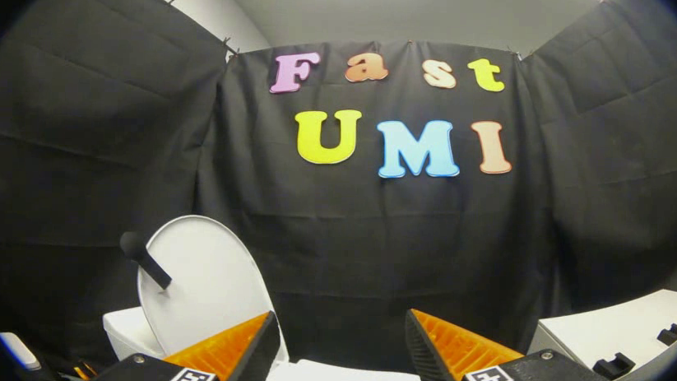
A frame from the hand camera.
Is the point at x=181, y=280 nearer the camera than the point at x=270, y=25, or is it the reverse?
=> I'd say the point at x=181, y=280.
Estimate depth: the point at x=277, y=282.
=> 1052 mm, roughly.
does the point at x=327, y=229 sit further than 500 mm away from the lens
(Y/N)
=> Y
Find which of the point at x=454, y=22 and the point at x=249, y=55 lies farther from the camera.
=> That's the point at x=454, y=22.
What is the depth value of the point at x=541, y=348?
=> Roughly 354 mm from the viewpoint.
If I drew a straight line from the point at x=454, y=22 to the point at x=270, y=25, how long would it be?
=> Around 1770 mm, point to point.
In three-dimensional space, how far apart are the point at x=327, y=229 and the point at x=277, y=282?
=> Somewhere around 339 mm.
